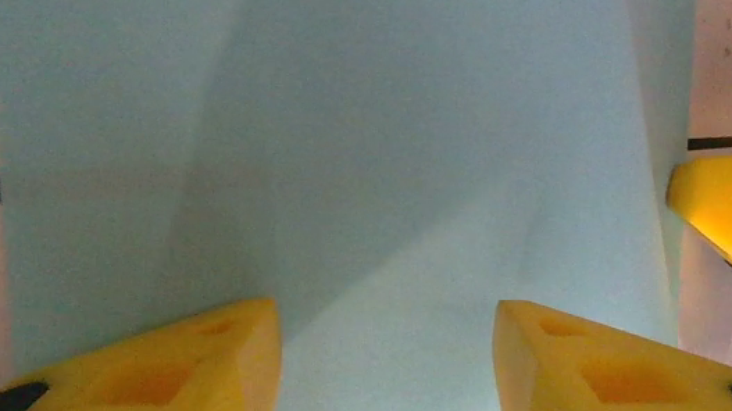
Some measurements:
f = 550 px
### Left or right of the gripper: the paper located at [324, 39]?
Left.

### For this image, determine the depth of the paper located at [324, 39].
9.7 cm.

### In the wrist camera, up or down from the end effector centerline, how far is the paper located at [324, 39]?
Up by 4.3 cm.

